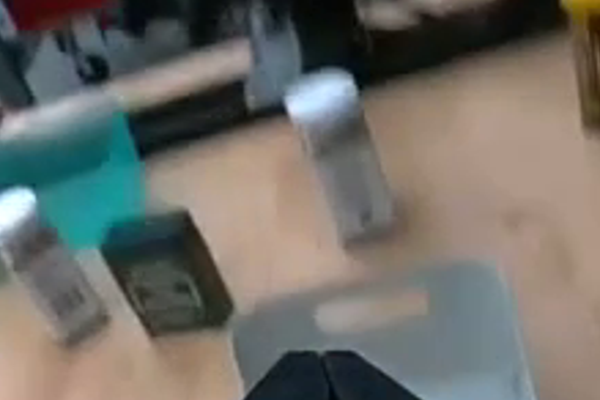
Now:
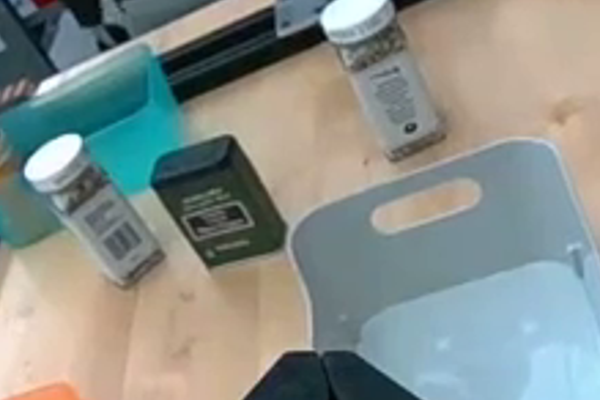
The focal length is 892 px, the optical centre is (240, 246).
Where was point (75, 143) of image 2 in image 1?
[28, 199]
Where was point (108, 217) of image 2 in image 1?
[54, 277]
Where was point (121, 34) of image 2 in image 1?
[100, 65]
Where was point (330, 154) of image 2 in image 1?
[285, 233]
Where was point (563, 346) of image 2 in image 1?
out of view
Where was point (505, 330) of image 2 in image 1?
out of view
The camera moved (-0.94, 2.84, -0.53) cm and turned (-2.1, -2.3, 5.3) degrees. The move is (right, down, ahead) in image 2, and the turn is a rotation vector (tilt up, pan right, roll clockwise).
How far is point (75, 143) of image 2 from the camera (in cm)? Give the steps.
In image 1: (28, 199)
Lens distortion: small
Corrected for the turn = (28, 199) rotated by (2.1, 2.3, -5.3) degrees = (60, 185)
Parallax in y = 185 - 143 = 42 px
Pixels from centre = 185 - 246 = -61 px
Depth = (focal length · move down - pixels from centre · move ahead) / parallax = (892 · 2.84 - (-61) · (-0.53)) / 42 = (2533.28 - 32.33) / 42 = 2500.95 / 42 = 59.5 cm
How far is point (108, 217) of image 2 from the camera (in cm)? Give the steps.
In image 1: (54, 277)
Lens distortion: small
Corrected for the turn = (54, 277) rotated by (2.1, 2.3, -5.3) degrees = (93, 259)
Parallax in y = 259 - 217 = 42 px
Pixels from centre = 259 - 246 = 13 px
Depth = (focal length · move down - pixels from centre · move ahead) / parallax = (892 · 2.84 - 13 · (-0.53)) / 42 = (2533.28 - (-6.89)) / 42 = 2540.17 / 42 = 60.5 cm
